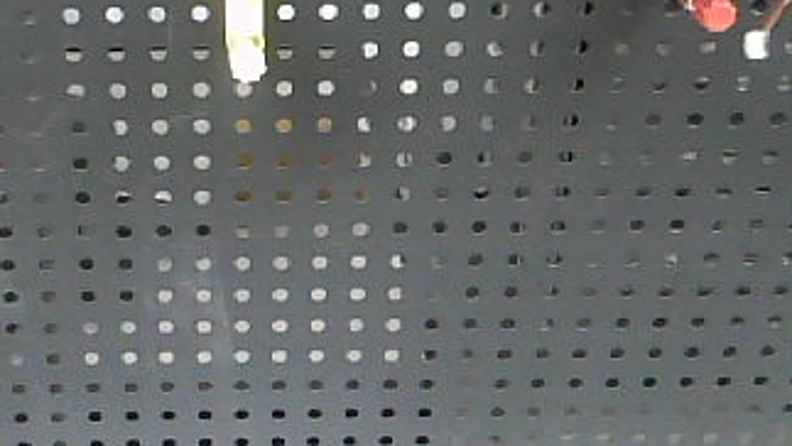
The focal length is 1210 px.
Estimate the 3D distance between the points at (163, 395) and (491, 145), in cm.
17.8
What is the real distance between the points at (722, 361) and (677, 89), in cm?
13.3
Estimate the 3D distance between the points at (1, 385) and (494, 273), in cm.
21.3
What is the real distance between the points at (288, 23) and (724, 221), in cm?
19.8
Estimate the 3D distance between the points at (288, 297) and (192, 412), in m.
0.072
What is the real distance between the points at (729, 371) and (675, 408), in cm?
2.8
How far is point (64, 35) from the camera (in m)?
0.445
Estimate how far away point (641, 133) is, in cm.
46.9
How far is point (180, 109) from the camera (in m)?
0.461
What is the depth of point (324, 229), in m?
0.482
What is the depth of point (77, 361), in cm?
51.1
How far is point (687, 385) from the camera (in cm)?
52.0
